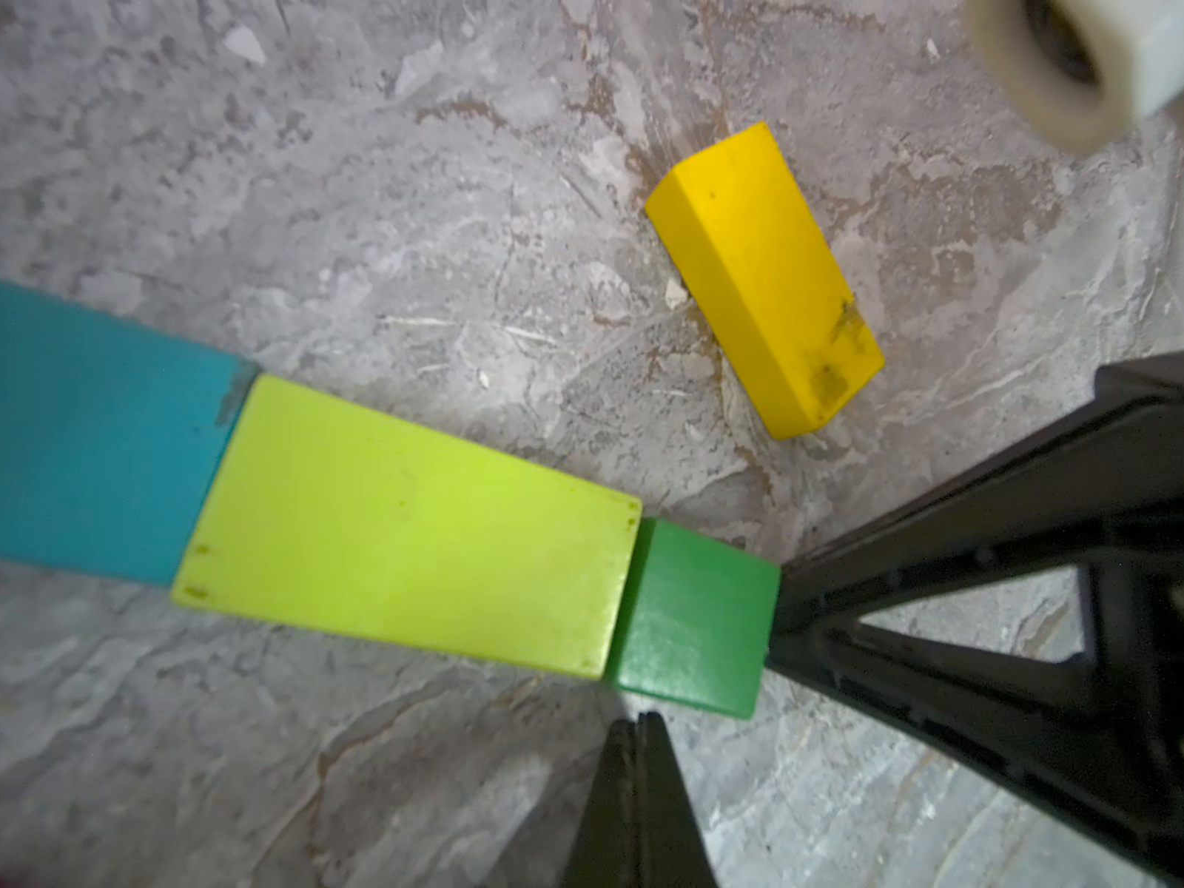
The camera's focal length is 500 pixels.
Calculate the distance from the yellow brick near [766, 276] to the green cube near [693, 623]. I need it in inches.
2.7
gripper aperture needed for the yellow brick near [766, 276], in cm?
3.2
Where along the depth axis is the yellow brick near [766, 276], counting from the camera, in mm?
105
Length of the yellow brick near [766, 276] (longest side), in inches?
2.3
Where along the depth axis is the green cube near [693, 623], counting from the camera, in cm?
8.9
